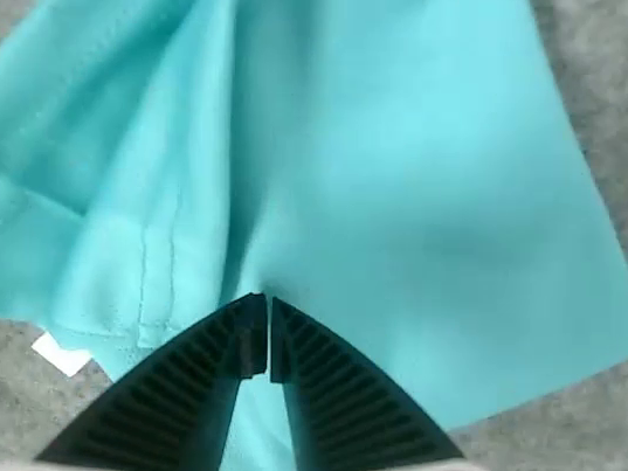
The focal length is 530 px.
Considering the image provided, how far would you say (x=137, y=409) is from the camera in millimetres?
90

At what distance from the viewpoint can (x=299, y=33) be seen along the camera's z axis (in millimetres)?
120

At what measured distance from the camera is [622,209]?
0.148 meters

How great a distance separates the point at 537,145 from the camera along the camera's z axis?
131mm

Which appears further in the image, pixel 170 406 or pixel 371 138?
pixel 371 138

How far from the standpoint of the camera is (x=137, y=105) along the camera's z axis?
0.126m

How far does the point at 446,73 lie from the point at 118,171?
83mm

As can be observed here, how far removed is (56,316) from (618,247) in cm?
15.7

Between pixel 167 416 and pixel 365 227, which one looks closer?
pixel 167 416

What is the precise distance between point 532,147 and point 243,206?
0.074 metres

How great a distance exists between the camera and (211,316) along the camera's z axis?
0.119 metres

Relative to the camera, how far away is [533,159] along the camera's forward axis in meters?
0.133

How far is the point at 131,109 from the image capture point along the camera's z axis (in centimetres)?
12.7

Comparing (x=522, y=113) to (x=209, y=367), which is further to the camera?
(x=522, y=113)

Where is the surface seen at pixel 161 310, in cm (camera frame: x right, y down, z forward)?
(-4.3, 2.1, 14.7)

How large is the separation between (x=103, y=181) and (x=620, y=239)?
0.467 ft

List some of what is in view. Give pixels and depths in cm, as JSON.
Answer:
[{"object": "folded teal cotton shirt", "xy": [386, 177], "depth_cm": 13.6}]

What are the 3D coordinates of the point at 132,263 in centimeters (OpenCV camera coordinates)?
(-4.9, 0.8, 14.2)
